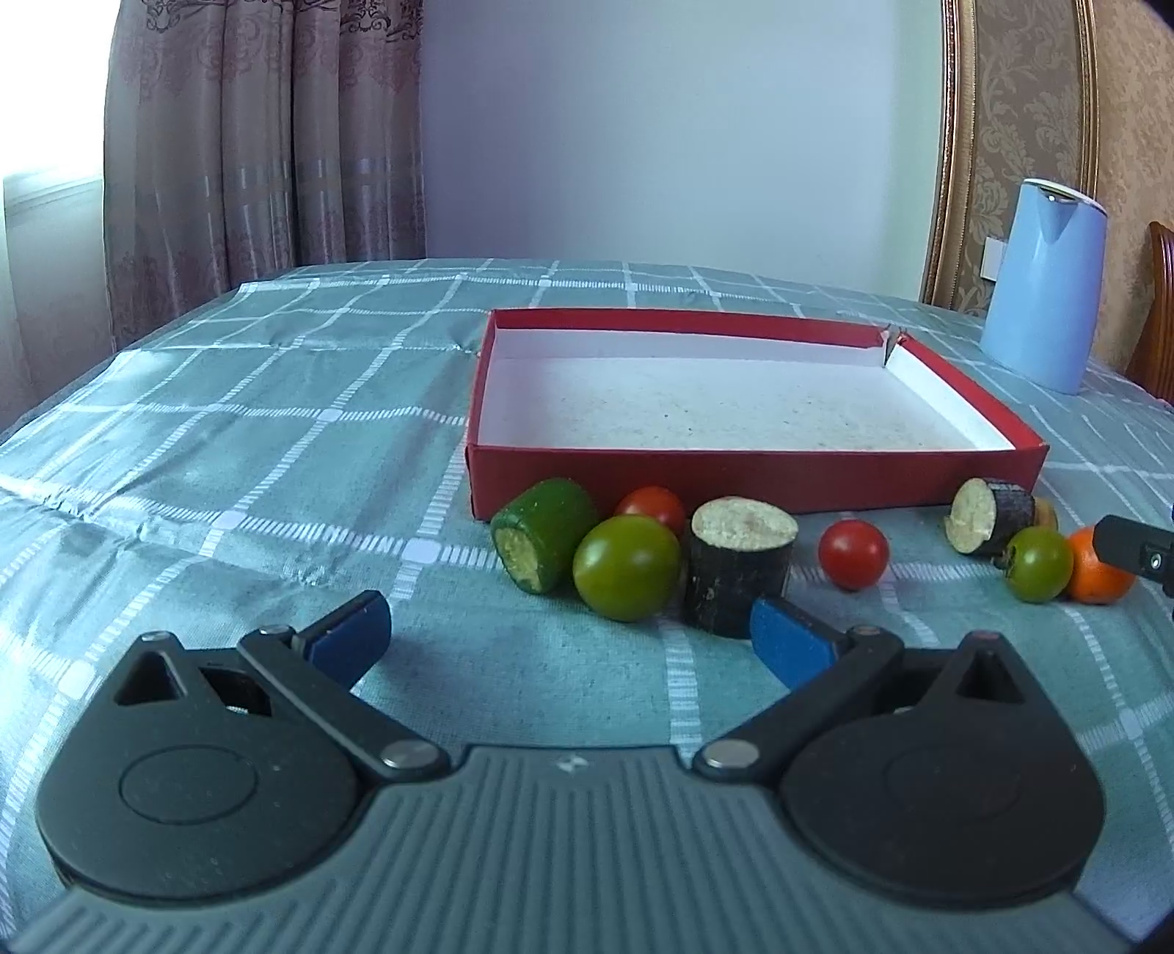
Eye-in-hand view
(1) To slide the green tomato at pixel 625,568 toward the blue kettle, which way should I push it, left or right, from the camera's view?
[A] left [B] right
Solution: B
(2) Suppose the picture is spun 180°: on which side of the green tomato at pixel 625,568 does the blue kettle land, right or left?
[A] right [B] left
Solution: B
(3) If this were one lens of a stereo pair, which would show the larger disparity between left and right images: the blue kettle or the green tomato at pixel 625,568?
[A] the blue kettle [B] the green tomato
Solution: B
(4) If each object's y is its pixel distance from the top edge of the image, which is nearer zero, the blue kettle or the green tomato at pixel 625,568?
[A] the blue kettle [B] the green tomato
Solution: A
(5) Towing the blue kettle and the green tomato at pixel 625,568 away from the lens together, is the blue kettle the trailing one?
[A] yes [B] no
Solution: B
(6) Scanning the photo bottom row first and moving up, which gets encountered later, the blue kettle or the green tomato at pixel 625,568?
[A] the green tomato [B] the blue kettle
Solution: B
